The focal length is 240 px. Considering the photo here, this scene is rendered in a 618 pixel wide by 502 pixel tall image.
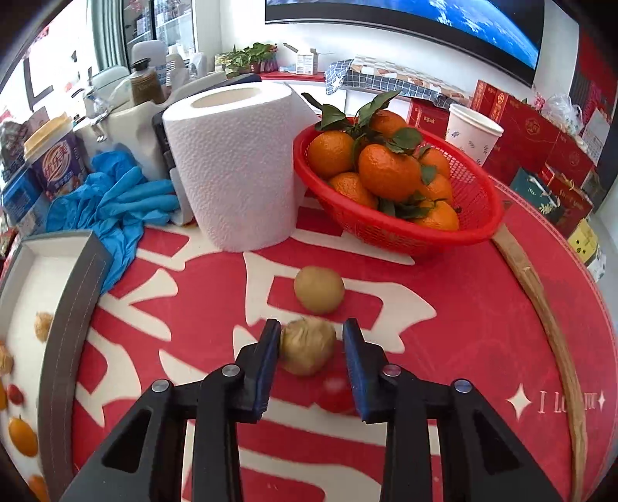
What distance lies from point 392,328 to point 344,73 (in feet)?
4.58

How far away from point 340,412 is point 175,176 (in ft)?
0.59

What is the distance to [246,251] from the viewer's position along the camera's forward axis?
0.16 m

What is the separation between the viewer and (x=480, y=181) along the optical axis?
0.16 metres

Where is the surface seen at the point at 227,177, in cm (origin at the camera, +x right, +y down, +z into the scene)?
(-4.5, -4.6, 11.7)

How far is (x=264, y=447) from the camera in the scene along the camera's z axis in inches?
3.59

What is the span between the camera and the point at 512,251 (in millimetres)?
163

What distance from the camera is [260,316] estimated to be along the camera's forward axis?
0.444ft

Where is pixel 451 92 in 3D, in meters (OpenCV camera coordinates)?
(0.805, -0.984, 0.920)

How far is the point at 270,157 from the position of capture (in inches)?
4.60

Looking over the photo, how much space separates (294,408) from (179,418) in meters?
0.06

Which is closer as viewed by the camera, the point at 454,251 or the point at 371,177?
the point at 371,177

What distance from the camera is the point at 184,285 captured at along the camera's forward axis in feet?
0.47

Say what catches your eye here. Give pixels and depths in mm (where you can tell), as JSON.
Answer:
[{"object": "round brown longan", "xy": [318, 289], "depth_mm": 126}, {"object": "white paper roll", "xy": [232, 165], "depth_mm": 111}, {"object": "red cherry tomato", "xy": [336, 393], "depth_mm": 110}, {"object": "grey-rimmed tray", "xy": [73, 285]}, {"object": "papery tan husked fruit", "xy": [307, 351], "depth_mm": 102}]

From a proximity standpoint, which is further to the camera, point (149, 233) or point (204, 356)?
point (149, 233)

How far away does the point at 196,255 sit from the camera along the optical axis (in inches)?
6.30

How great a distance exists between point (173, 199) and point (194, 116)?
107 mm

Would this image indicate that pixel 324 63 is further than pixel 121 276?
Yes
